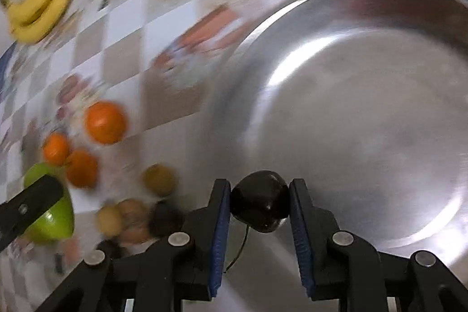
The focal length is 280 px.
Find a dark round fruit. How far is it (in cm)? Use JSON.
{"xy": [261, 205], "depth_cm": 10.9}
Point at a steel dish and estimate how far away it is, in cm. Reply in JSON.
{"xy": [415, 100], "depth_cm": 15.9}
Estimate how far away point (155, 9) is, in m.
0.27
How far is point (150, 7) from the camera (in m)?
0.28
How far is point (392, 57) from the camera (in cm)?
17.2
